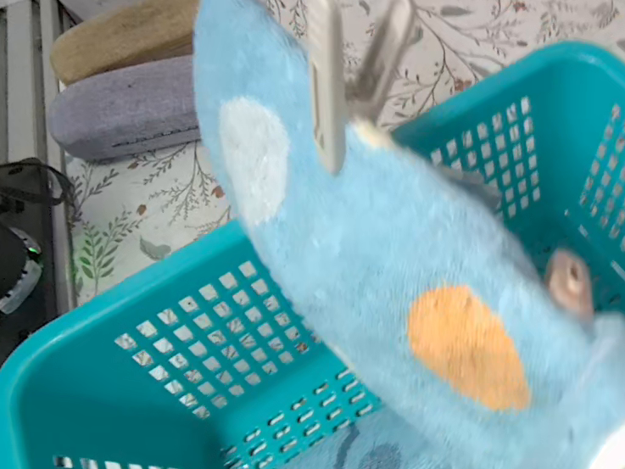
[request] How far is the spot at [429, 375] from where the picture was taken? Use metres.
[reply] About 0.172 m
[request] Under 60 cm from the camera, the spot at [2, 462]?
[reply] Yes
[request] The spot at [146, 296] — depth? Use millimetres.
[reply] About 307 mm
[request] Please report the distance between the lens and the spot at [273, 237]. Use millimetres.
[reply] About 222 mm
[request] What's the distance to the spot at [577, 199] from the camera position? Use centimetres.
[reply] About 35.8 cm
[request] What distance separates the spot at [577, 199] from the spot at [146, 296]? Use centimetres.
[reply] About 26.2 cm
